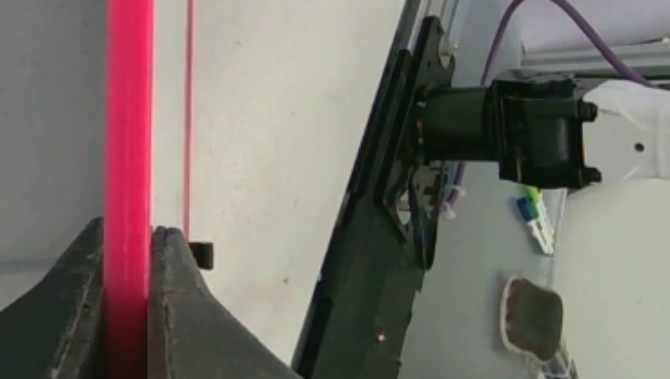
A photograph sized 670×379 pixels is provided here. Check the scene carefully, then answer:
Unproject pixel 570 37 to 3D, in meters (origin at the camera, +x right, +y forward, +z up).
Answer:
(0.272, 1.008, 0.182)

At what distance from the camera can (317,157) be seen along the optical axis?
0.55 meters

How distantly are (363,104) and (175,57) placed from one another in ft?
0.76

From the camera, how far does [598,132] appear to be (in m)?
0.59

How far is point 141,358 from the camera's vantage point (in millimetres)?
102

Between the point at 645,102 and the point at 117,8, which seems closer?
the point at 117,8

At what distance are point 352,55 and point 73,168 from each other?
0.984 ft

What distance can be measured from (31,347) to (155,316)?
0.02 m

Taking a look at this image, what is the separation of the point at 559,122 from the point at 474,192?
255 mm

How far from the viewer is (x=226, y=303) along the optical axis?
45.5cm

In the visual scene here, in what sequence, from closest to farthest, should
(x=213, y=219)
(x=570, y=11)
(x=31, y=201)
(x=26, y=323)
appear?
(x=26, y=323) → (x=31, y=201) → (x=213, y=219) → (x=570, y=11)

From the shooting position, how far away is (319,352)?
55.4cm

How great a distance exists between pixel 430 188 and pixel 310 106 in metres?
0.21

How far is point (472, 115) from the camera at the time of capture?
0.66 m

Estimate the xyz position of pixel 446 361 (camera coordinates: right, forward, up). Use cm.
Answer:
(10.1, 80.0, -16.3)

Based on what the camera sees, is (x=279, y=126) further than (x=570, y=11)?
No

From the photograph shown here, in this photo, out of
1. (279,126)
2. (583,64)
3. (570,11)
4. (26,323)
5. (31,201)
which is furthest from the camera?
(583,64)

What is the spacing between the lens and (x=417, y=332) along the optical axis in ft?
2.38

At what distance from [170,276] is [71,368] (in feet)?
0.11

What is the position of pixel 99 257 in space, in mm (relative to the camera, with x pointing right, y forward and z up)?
(-35, 116, -10)

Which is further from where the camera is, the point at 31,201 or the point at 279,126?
the point at 279,126

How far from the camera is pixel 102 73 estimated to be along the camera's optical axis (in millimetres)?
354

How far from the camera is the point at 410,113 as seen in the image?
67.5 cm
